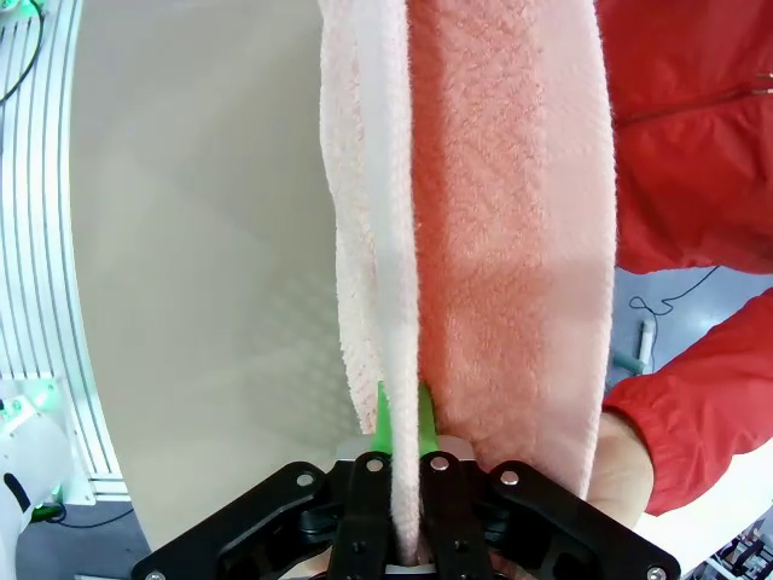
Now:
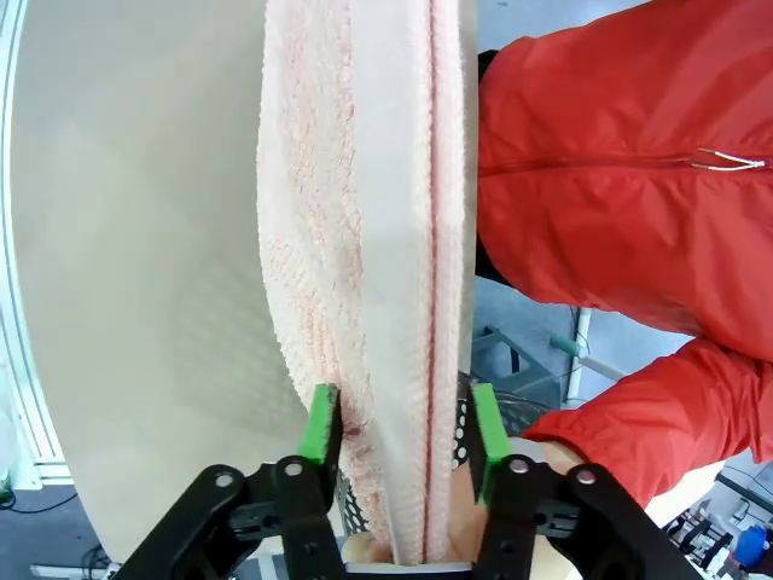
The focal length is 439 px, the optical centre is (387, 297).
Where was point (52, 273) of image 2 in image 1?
[115, 287]
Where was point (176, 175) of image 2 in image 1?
[248, 187]
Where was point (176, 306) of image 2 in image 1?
[248, 322]
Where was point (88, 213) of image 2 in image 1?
[154, 225]
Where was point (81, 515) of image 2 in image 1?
[135, 529]
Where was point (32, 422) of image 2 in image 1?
[88, 437]
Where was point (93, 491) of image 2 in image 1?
[152, 510]
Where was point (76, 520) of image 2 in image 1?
[129, 533]
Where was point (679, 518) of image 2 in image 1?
[734, 540]
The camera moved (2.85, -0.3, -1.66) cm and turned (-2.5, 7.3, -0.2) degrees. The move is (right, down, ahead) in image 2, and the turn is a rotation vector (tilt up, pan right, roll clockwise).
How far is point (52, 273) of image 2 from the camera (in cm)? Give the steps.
Match in image 1: (115, 287)
Lens distortion: too large to triangulate
Depth by eye ≈ 40.4 cm
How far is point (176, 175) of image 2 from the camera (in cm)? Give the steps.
Match in image 1: (248, 187)
Lens distortion: too large to triangulate
Depth by eye ≈ 43.9 cm
